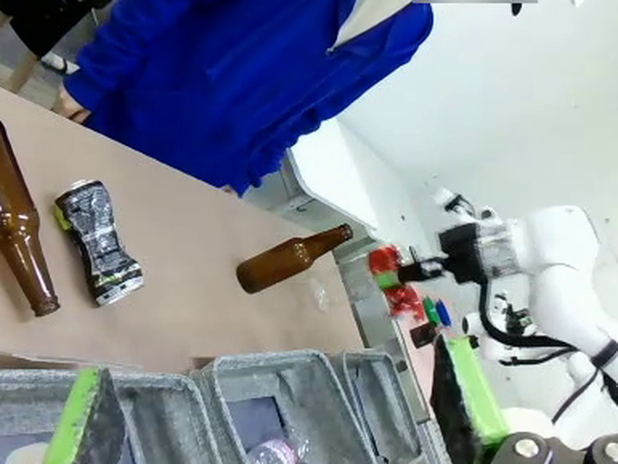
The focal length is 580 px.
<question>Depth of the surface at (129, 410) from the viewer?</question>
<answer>21.6 in</answer>
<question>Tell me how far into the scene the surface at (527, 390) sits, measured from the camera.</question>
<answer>113.5 in</answer>
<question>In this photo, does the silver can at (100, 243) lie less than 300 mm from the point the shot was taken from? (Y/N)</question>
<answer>N</answer>
